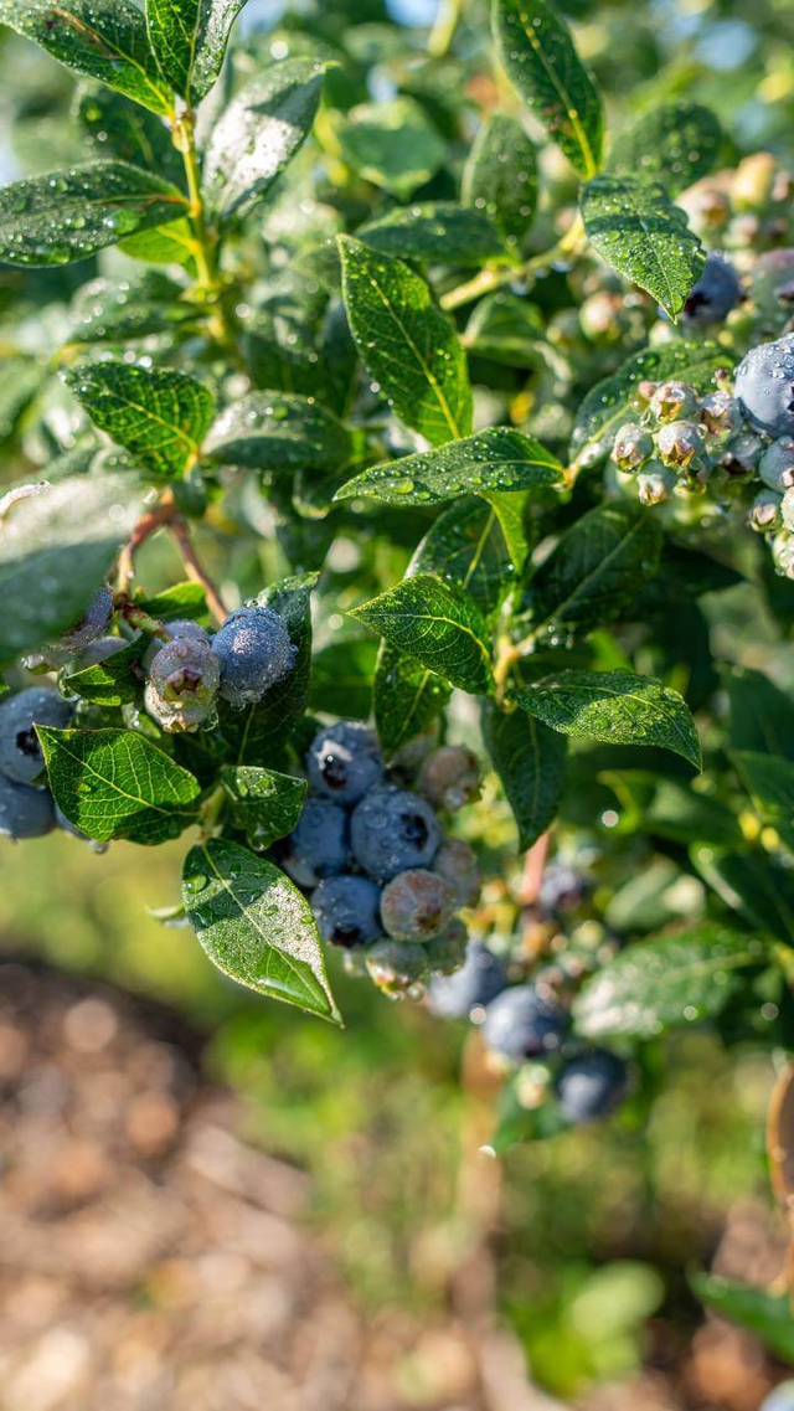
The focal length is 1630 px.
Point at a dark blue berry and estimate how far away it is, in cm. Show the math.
Location: (393, 833)
Endpoints: (381, 881), (405, 789)
Size in pixels = √((405 − 381)² + (881 − 789)²) = 95 px
Physical size ≈ 1.5 cm
Distance = focal length × physical size ÷ size in pixels = 1630 × 1.5 ÷ 95 = 25.7 cm
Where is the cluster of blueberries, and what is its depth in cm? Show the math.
Location: (383, 855)
Endpoints: (356, 722), (414, 990)
Size in pixels = √((414 − 356)² + (990 − 722)²) = 274 px
Physical size ≈ 4.5 cm
Distance = focal length × physical size ÷ size in pixels = 1630 × 4.5 ÷ 274 = 26.8 cm
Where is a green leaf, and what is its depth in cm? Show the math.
Location: (462, 472)
Endpoints: (338, 492), (555, 457)
Size in pixels = √((555 − 338)² + (492 − 457)²) = 220 px
Physical size ≈ 3.3 cm
Distance = focal length × physical size ÷ size in pixels = 1630 × 3.3 ÷ 220 = 24.4 cm
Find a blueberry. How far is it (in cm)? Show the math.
Location: (251, 653)
Endpoints: (238, 704), (264, 608)
Size in pixels = √((264 − 238)² + (704 − 608)²) = 99 px
Physical size ≈ 1.5 cm
Distance = focal length × physical size ÷ size in pixels = 1630 × 1.5 ÷ 99 = 24.7 cm
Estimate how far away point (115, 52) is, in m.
0.267
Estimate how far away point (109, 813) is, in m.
0.250
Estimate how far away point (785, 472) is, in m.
0.247
